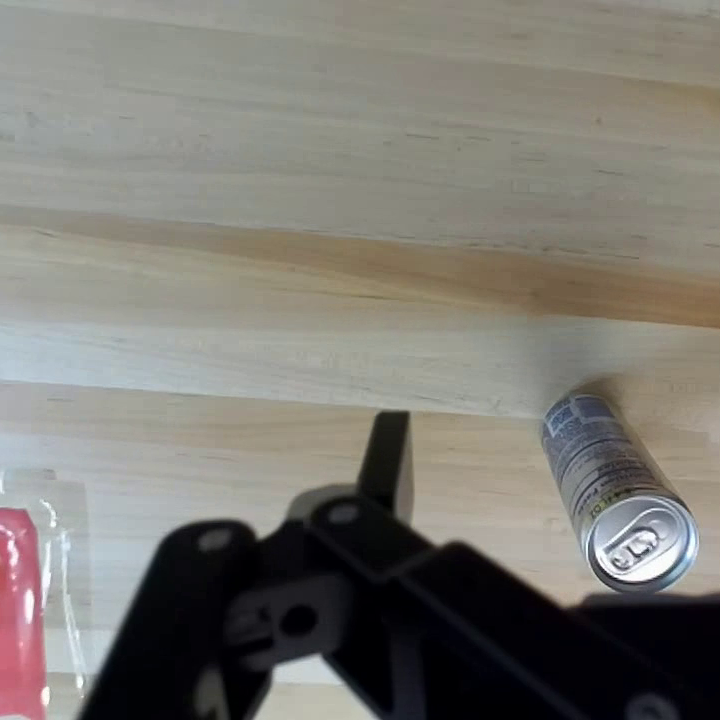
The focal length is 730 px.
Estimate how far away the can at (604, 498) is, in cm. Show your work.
Actual size ≈ 5.3 cm
Edges: (571, 523), (655, 462)
Size in pixels = sqrt((655 - 571)^2 + (523 - 462)^2) = 104 px
Distance from the camera = focal length * actual size / size in pixels = 730 * 5.3 / 104 = 37.2 cm
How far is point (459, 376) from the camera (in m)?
0.451
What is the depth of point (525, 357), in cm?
45.0
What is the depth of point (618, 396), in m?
0.460
